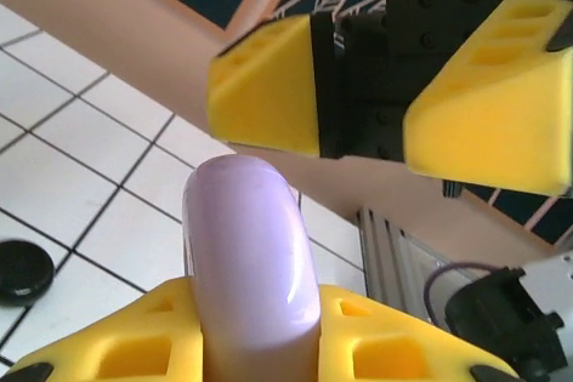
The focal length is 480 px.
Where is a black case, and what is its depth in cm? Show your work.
Position in the image: (15, 271)
Endpoints: (14, 239), (14, 306)
Size in pixels = 306 - 239 = 67 px
Actual size ≈ 4.5 cm
Depth = focal length · actual size / size in pixels = 480 · 4.5 / 67 = 32.2 cm
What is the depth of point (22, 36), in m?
0.572
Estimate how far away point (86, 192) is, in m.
0.432
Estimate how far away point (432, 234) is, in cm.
74.3
